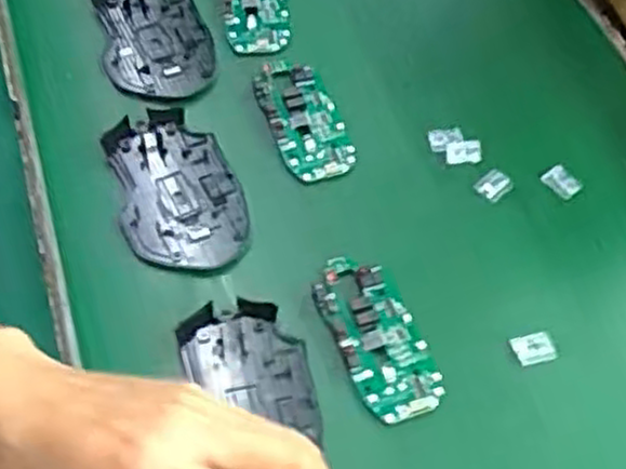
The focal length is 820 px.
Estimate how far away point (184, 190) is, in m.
0.48
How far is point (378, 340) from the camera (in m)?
0.45
